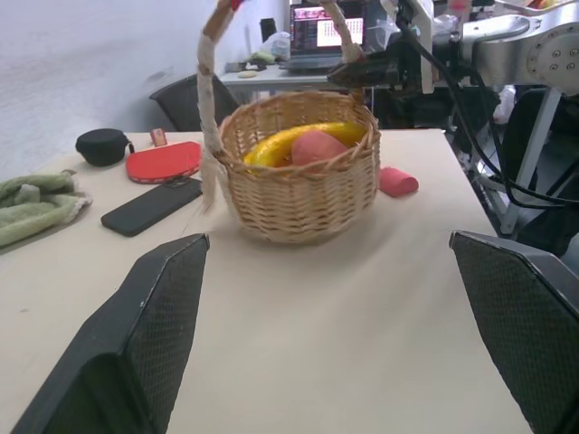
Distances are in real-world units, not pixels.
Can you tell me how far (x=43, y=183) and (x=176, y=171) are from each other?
21.3 cm

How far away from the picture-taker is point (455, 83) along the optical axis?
1.045 ft

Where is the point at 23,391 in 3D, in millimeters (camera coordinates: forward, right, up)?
(306, -230, -151)

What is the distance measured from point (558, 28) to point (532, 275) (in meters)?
0.320

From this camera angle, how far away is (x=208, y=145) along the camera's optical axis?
0.357 meters

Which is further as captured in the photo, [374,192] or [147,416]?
[374,192]

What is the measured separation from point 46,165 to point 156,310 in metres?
0.832

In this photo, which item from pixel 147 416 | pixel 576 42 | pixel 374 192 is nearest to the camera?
pixel 147 416

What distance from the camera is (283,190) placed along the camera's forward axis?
14.23 inches

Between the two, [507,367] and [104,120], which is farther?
[104,120]

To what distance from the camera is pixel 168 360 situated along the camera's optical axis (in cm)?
7.0

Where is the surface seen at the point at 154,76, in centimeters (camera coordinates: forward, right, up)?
(97.4, -37.1, 39.2)

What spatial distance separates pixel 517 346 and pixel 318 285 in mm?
302

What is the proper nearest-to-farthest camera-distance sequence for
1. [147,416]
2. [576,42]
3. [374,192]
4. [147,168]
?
[147,416] → [576,42] → [374,192] → [147,168]

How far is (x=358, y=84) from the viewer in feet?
1.308

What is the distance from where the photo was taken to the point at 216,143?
35.2 centimetres

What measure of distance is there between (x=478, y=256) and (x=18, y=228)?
610 mm

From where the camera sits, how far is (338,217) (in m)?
0.407

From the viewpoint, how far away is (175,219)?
518mm

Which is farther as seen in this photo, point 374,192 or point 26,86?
point 26,86

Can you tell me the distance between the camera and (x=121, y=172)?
0.712m

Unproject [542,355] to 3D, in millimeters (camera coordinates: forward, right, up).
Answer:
(67, 48, -26)

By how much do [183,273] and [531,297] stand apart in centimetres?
7.3
